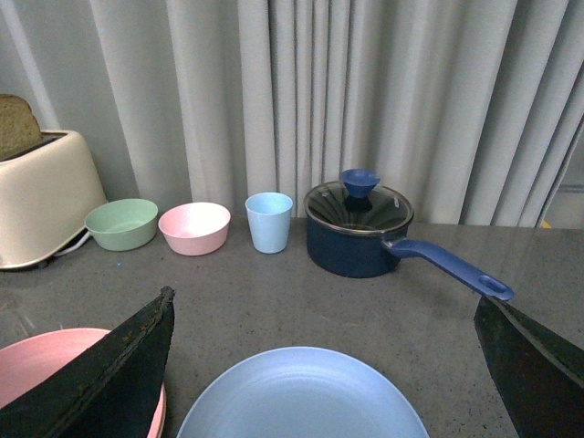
- end effector to the pink plate at pixel (46,360) axial: 18.6 cm
- gripper tip distance to the light blue plate at pixel (301,397): 31.1 cm
- jaw alignment to the pink plate at pixel (46,360): left by 27.5 cm, down by 25.4 cm
